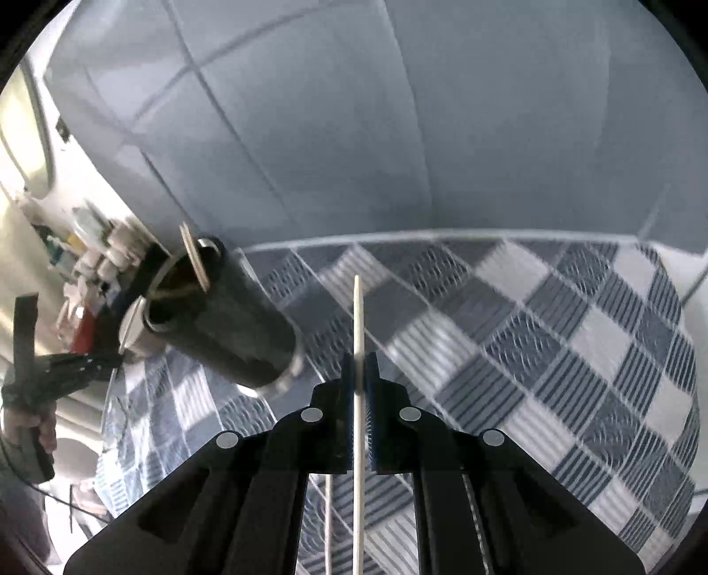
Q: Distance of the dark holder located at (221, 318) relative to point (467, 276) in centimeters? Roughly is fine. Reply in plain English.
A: Straight-line distance, point (467, 276) to the dark holder located at (221, 318): 28 cm.
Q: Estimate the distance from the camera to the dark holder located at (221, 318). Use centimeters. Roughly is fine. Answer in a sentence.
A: The camera's distance to the dark holder located at (221, 318) comes out to 21 cm.
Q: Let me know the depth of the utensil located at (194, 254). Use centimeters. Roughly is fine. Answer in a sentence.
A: Seen from the camera, the utensil located at (194, 254) lies at a depth of 20 cm.
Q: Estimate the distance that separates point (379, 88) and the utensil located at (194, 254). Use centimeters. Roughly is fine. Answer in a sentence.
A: The utensil located at (194, 254) lies at a distance from point (379, 88) of about 23 cm.
